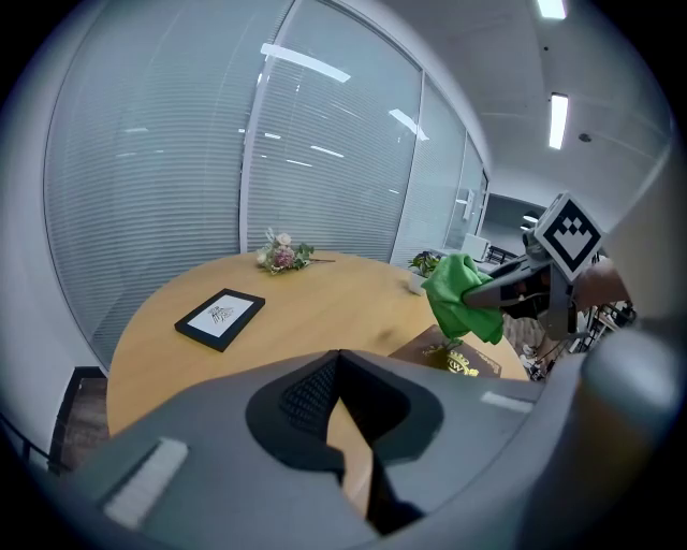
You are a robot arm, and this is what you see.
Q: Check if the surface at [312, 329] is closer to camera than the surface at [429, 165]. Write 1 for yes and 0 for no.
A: 1
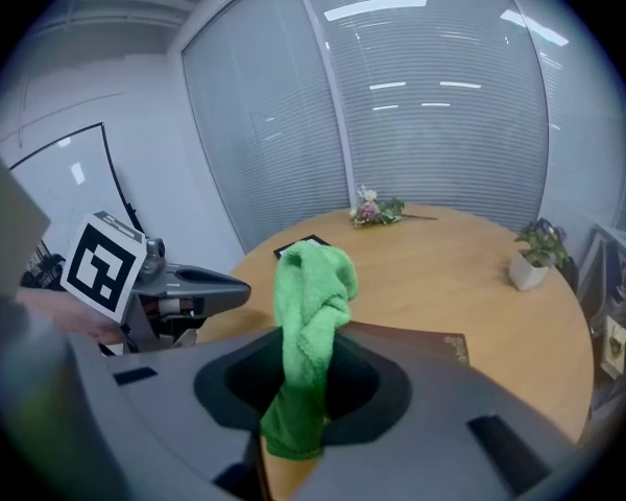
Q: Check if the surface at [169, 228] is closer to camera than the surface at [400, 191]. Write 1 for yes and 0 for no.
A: 0
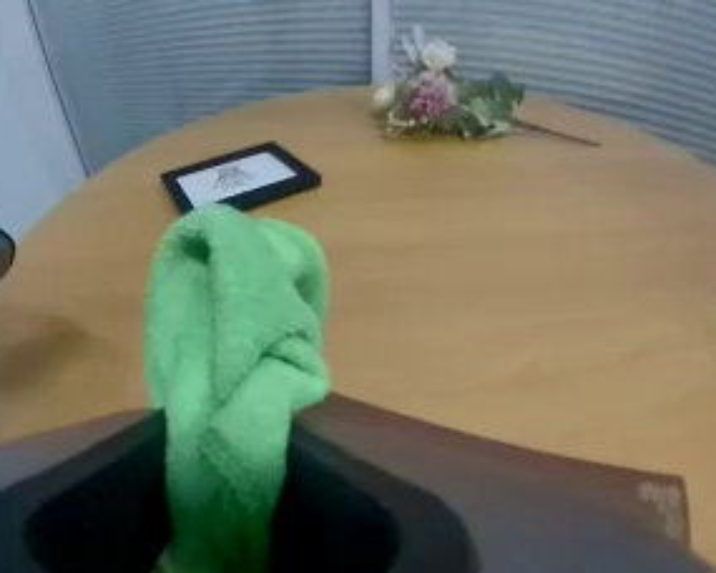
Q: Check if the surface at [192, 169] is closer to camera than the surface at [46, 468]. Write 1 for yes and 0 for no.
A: 0
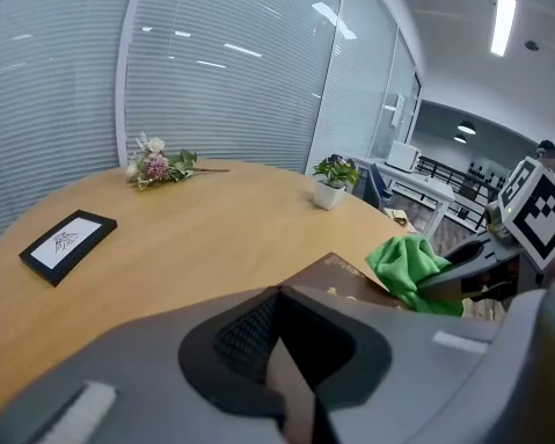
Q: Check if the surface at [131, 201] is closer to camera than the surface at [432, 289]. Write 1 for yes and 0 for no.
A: 0
